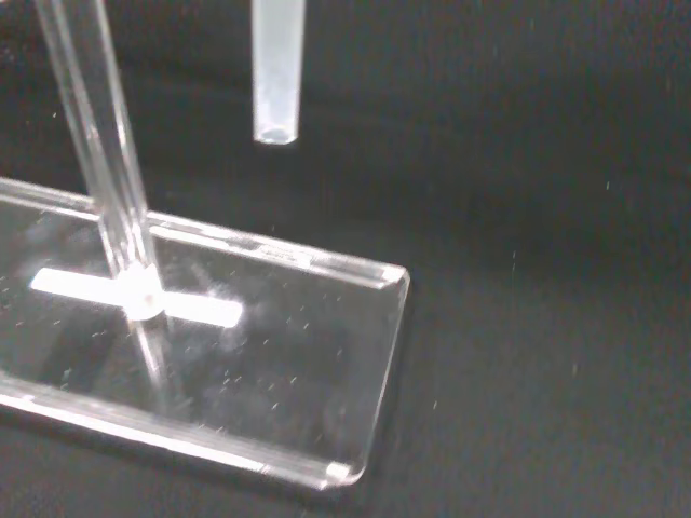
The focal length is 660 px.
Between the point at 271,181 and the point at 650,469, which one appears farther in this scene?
the point at 271,181

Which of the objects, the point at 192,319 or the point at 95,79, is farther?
the point at 192,319

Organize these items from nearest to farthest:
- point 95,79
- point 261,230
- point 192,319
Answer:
point 95,79, point 192,319, point 261,230

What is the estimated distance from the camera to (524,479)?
231 mm

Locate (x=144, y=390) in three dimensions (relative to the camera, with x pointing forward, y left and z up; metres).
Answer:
(0.239, 0.074, -0.047)

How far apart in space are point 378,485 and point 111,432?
94mm

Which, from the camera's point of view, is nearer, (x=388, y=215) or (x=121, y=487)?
(x=121, y=487)

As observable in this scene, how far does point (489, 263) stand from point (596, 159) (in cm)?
10.4

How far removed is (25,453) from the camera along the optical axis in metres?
0.223

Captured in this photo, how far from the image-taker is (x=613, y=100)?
0.391m

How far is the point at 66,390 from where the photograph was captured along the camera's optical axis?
0.779ft

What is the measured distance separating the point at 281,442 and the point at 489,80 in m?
0.262

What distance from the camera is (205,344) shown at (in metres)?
0.254

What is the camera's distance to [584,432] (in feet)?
0.805

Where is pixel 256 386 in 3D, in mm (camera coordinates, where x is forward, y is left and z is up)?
(243, 34, -47)

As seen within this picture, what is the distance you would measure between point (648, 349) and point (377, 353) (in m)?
0.113

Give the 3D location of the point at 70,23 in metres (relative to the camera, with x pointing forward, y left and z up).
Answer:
(0.165, 0.069, 0.059)

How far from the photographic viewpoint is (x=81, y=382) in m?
0.240

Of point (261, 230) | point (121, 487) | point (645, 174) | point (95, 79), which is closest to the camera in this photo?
point (95, 79)

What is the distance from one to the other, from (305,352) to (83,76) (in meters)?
0.127

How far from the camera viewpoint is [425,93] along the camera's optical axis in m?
0.383

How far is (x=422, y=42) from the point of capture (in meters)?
0.418

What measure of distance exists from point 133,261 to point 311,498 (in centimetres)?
10.3
